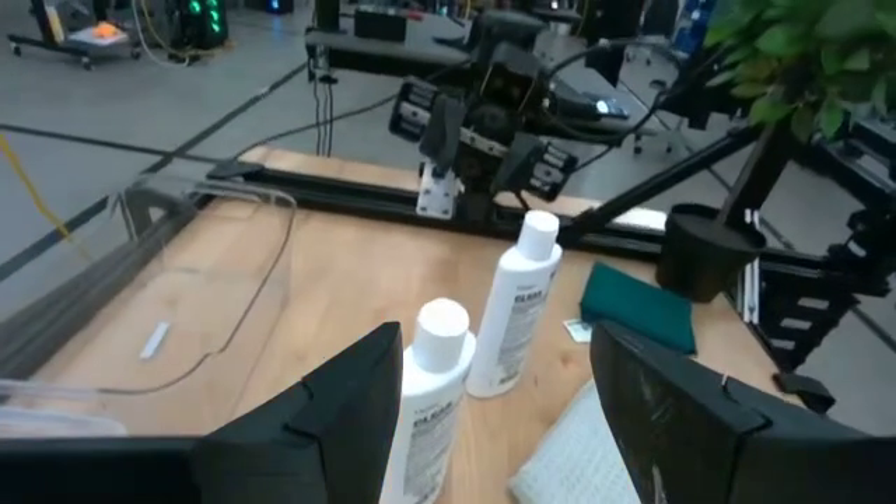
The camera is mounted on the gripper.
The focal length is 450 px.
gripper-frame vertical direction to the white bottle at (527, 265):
down
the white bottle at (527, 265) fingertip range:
0.239 m
